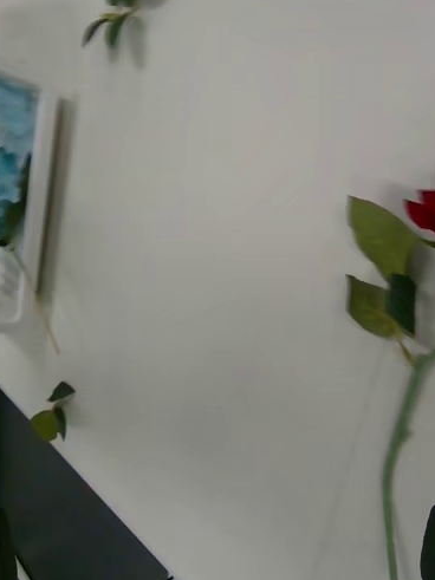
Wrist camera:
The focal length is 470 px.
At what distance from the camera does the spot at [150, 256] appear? ~519 mm
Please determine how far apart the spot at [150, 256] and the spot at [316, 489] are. ~289 mm
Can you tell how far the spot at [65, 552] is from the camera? ~2287 mm
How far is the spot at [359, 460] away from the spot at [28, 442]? ~2516 mm
